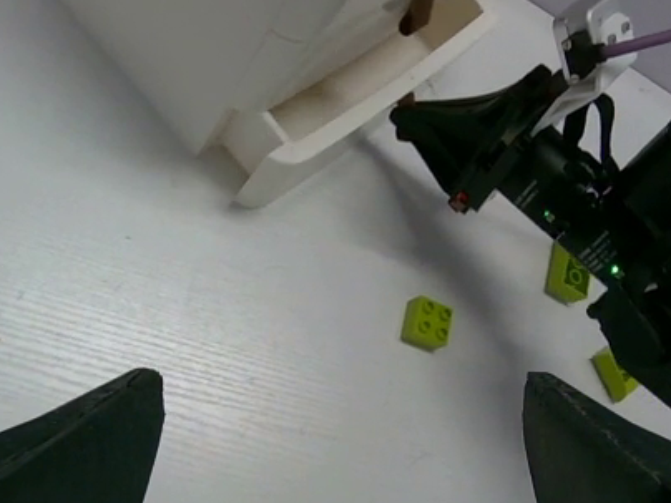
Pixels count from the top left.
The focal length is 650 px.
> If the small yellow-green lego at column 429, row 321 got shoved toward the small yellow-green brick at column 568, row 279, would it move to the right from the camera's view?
yes
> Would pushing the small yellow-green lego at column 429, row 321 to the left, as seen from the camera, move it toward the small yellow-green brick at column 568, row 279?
no
